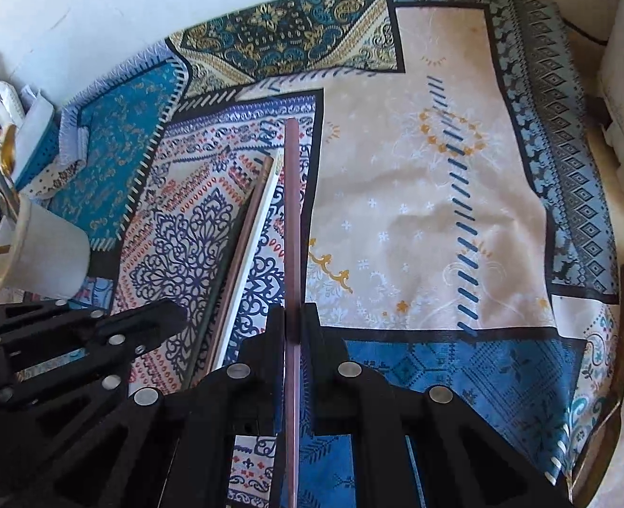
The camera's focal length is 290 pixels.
Q1. How far from the camera would you say the white cup at (40,256) is? Measure in inches.
A1. Approximately 7.0 in.

Q2. Estimate the camera's range to the spot at pixel (156,50). Measure in inches.
A2. Approximately 9.7 in.

Q3. Estimate how far the spot at pixel (120,167) lies from the white cup at (40,256) in the physical scene. Measure in inches.
A3. Approximately 5.5 in.

Q4. Camera-wise, the spot at pixel (261,95) or the reddish-brown chopstick at (292,211), which is closer?
A4. The reddish-brown chopstick at (292,211).

